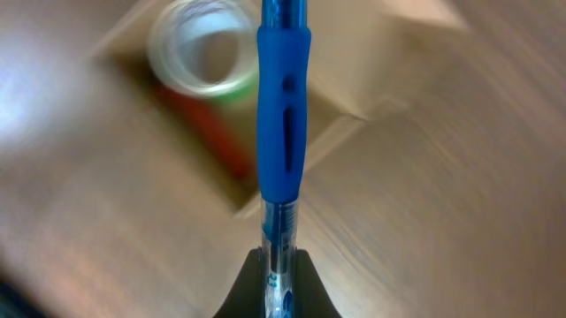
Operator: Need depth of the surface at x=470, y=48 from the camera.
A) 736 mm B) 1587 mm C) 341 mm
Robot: C)
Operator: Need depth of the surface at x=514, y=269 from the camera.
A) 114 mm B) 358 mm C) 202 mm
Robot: B)
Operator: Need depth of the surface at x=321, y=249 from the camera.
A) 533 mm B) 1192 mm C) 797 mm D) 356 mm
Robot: D)
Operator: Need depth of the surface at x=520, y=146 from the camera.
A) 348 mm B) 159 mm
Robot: A)
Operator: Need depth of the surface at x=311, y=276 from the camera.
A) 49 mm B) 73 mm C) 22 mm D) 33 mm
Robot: B)
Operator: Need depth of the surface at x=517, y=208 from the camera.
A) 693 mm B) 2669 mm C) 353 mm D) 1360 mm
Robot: C)
